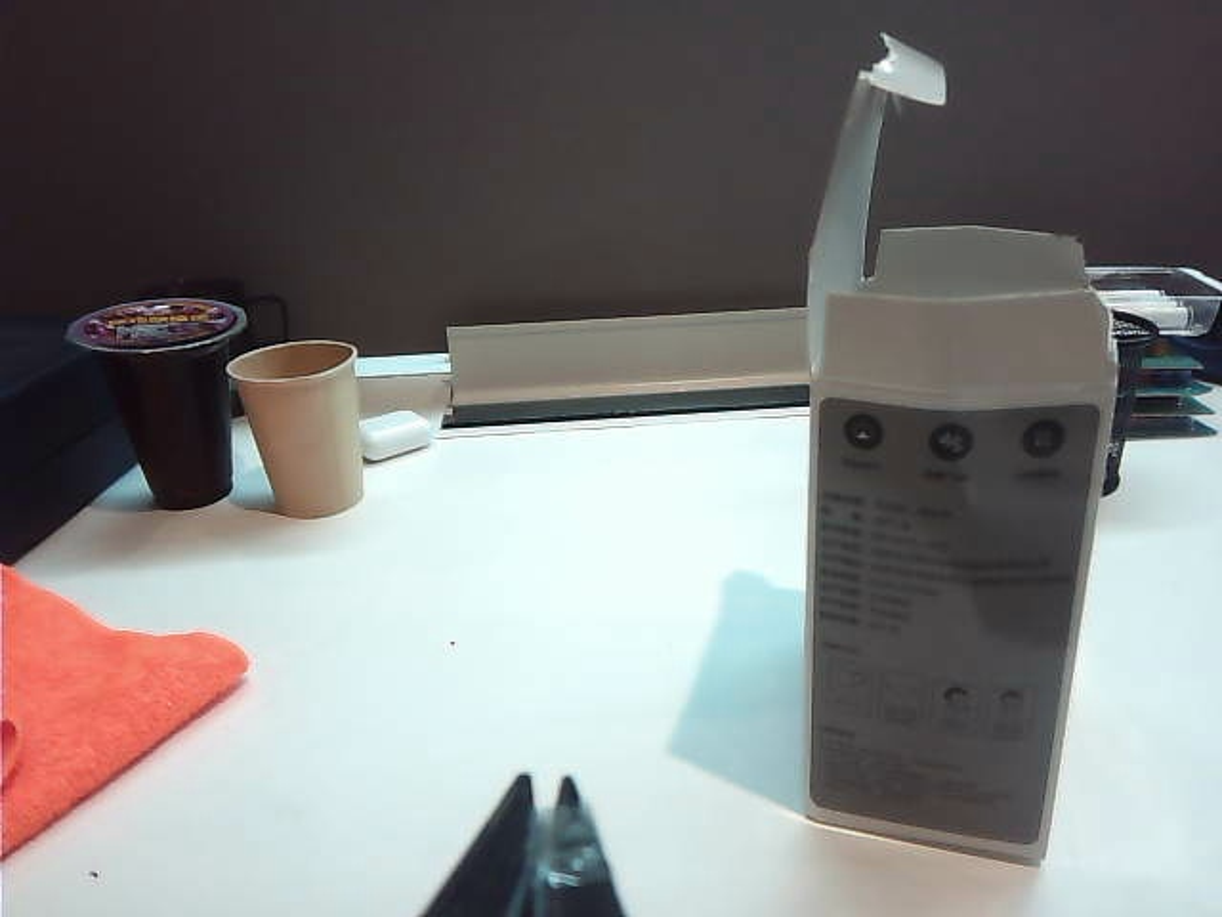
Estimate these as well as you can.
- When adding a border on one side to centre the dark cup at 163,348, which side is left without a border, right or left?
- Right
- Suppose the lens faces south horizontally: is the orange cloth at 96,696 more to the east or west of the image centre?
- East
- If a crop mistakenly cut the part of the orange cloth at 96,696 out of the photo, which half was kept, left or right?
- Right
